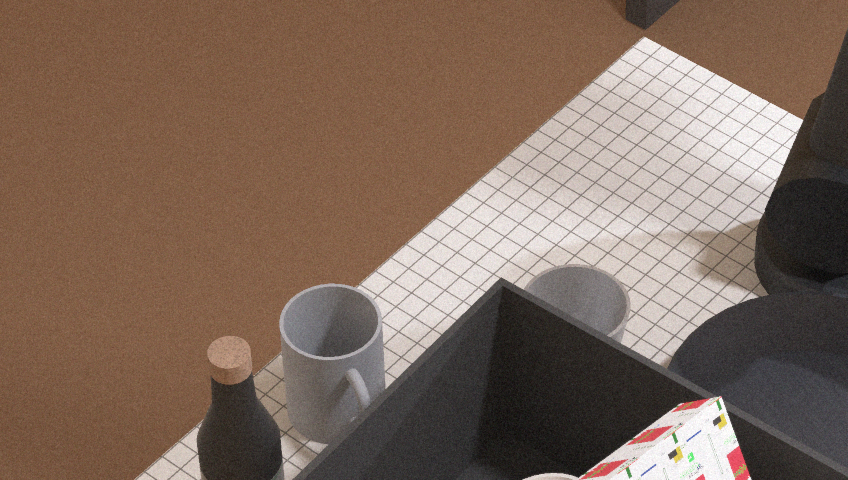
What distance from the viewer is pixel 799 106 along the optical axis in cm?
360.2

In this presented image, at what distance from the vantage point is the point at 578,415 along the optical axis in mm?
2057

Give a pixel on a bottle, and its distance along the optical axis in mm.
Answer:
(237, 420), 1926 mm

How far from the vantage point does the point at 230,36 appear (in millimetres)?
3721

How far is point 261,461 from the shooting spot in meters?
1.947

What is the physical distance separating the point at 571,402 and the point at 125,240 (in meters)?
1.495

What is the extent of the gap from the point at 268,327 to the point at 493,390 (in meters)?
1.288

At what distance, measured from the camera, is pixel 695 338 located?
84.57 inches

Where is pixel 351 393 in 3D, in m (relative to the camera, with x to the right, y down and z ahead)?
(-0.055, 0.117, 2.097)

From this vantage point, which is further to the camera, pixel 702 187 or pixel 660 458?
pixel 702 187

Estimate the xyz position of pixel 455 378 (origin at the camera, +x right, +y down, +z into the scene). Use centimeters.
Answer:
(2.3, 10.2, 202.4)

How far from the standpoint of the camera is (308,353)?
2162 millimetres

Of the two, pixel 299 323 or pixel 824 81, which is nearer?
pixel 299 323

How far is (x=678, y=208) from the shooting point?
2.305 m

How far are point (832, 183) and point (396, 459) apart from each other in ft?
1.332

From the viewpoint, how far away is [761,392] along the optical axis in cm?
215.9

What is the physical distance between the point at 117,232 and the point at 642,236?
4.319ft

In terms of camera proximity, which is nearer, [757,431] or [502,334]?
[757,431]
